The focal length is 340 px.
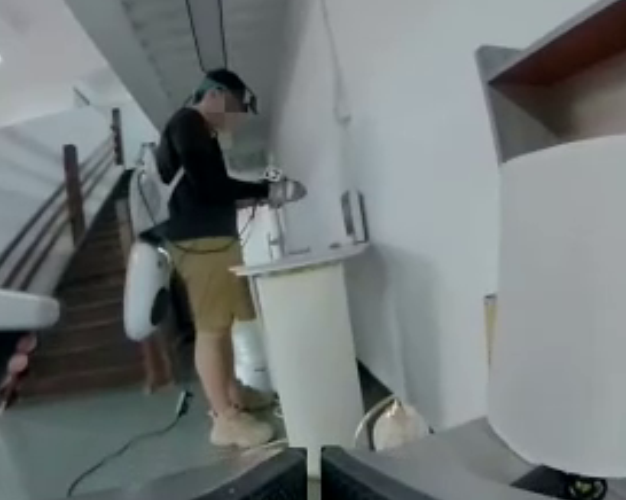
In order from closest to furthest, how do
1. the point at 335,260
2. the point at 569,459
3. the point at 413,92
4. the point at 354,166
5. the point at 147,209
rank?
the point at 569,459, the point at 413,92, the point at 335,260, the point at 147,209, the point at 354,166

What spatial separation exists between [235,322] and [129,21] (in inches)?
90.62

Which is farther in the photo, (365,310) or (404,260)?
(365,310)

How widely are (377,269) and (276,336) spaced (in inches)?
22.41

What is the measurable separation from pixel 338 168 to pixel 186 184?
2.563 feet

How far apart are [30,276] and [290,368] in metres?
3.008

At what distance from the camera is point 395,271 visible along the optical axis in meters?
1.247

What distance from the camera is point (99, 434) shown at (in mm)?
1531

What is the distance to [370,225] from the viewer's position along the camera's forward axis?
4.688 ft

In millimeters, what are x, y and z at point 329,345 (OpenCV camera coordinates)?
(49, 294, 1039)

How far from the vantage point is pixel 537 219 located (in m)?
0.176

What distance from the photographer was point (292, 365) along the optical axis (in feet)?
3.426

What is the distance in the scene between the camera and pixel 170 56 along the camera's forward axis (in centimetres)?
269.6

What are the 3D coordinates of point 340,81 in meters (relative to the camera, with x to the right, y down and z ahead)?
(0.122, -0.772, 1.497)

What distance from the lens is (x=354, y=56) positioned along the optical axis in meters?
1.281

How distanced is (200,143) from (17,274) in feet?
8.319

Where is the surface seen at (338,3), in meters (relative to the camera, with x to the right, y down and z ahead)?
(0.104, -1.080, 1.341)

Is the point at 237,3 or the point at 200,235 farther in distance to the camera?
the point at 237,3

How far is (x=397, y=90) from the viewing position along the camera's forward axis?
1.003m

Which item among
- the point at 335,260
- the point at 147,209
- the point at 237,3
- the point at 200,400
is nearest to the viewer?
the point at 335,260

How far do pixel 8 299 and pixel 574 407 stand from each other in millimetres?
356

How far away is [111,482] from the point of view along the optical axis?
3.684ft

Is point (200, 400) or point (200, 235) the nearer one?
point (200, 235)
